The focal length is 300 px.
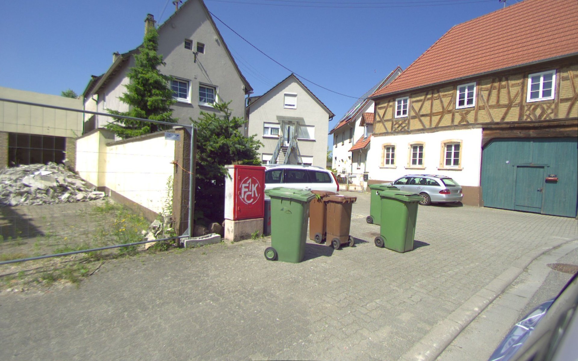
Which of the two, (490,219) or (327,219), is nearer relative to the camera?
(327,219)

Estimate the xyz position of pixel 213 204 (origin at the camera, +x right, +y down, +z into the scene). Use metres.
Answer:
(-1.55, 0.57, 6.45)

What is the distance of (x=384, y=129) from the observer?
19.8 meters

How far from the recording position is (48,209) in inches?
309

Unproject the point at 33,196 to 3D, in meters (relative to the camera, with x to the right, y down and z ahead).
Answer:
(-7.22, 0.55, 8.57)

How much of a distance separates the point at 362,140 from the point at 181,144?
26953 millimetres

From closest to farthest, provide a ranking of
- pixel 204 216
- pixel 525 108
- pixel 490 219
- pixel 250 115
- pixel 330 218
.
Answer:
pixel 330 218, pixel 204 216, pixel 490 219, pixel 525 108, pixel 250 115

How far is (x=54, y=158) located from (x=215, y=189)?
2465 centimetres

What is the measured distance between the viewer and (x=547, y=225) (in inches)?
377

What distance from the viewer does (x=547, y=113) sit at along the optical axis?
1283 centimetres

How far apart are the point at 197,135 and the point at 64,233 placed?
2.95 metres

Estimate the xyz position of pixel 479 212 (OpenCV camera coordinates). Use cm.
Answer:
(806, 141, 1238)

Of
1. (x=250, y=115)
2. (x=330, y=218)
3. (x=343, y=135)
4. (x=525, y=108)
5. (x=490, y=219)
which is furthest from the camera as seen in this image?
(x=343, y=135)

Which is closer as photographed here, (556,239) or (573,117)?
(556,239)

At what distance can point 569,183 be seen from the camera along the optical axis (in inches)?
487

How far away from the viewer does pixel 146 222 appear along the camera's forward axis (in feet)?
19.7

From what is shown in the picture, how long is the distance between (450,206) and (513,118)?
478cm

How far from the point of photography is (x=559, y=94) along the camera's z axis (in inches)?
492

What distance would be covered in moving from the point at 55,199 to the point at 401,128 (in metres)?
17.6

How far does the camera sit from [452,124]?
16.1 meters

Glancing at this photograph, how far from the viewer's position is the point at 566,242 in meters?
7.30

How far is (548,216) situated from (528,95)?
209 inches

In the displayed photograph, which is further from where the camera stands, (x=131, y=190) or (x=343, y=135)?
(x=343, y=135)
